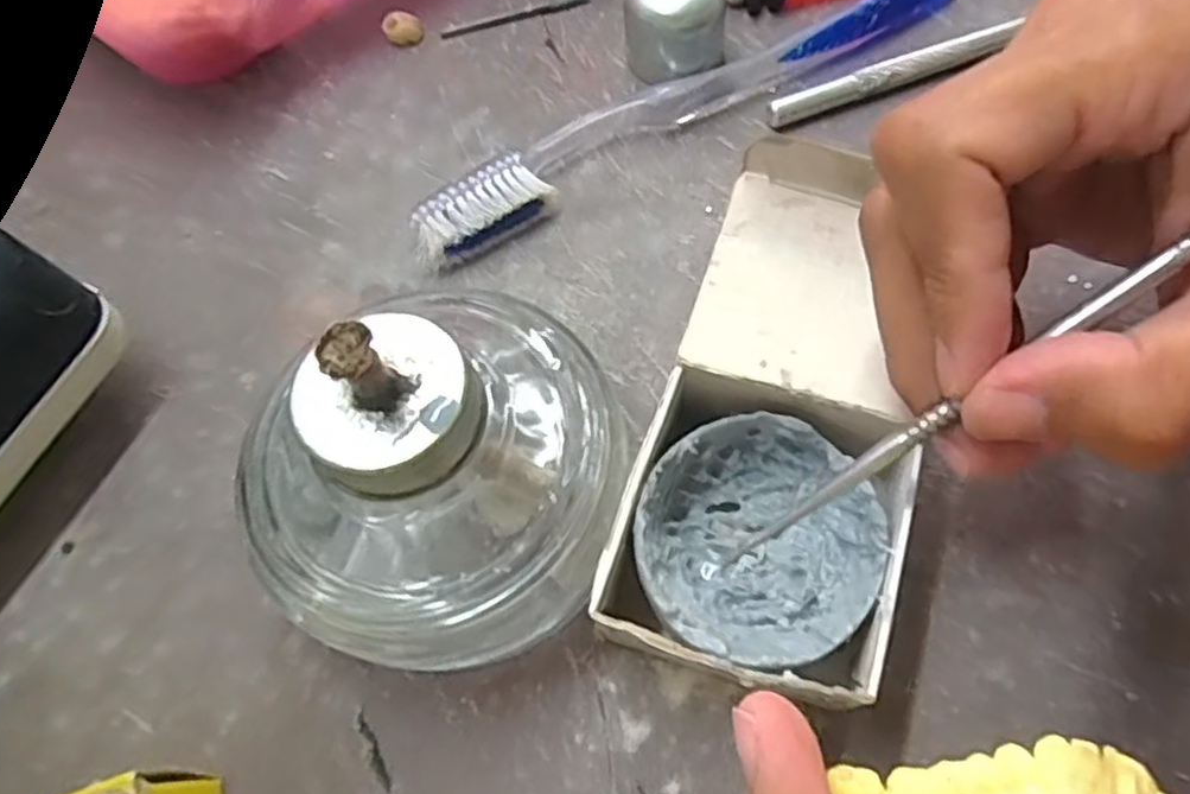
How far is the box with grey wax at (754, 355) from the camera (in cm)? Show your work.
Opposite edges: (867, 157), (713, 674)
Physical size: about 11.7 cm
Apparent size = sqrt((867 - 713)^2 + (674 - 157)^2) = 539 px
Focal length: about 820 px
Distance = focal length * physical size / apparent size = 820 * 11.7 / 539 = 17.8 cm
